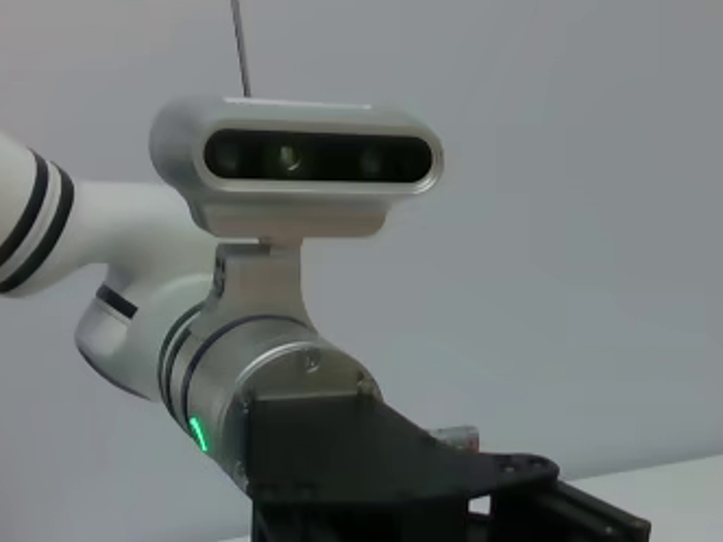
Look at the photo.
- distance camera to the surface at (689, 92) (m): 0.92
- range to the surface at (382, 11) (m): 0.88
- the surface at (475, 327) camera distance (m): 0.91
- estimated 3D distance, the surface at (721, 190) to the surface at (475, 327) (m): 0.20
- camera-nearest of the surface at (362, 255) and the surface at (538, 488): surface at (538, 488)
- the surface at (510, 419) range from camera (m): 0.92
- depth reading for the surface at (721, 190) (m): 0.94
